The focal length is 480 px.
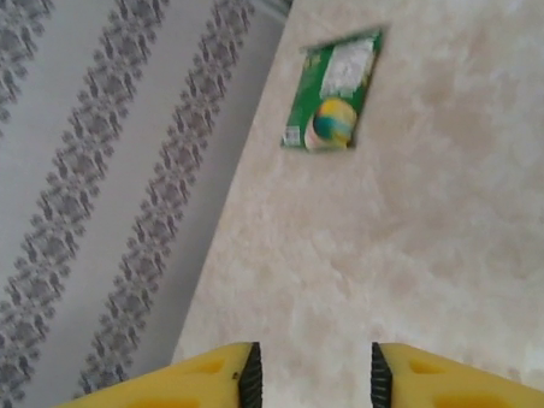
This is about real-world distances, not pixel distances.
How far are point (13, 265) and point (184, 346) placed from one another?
25.5 cm

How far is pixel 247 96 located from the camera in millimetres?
800

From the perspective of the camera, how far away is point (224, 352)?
0.283 feet

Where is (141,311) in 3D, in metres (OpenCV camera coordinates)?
(-0.200, 0.165, 0.759)

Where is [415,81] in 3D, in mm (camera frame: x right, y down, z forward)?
(151, -128, 479)

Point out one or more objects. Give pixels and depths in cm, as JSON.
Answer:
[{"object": "green packet", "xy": [333, 105], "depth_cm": 53.9}]

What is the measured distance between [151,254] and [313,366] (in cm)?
36.2

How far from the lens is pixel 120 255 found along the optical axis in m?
0.730

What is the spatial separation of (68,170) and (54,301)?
7.26 inches

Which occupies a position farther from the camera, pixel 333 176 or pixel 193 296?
pixel 193 296

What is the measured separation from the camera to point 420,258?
414 mm

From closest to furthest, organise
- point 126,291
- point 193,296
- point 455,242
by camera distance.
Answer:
point 455,242
point 126,291
point 193,296

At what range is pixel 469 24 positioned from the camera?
43.9 cm

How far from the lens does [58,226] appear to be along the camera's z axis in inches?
26.77

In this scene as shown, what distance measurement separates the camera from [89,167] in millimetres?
689

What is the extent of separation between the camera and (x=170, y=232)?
0.765 meters

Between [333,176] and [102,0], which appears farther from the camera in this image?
[102,0]

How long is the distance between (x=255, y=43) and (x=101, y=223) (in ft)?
1.240
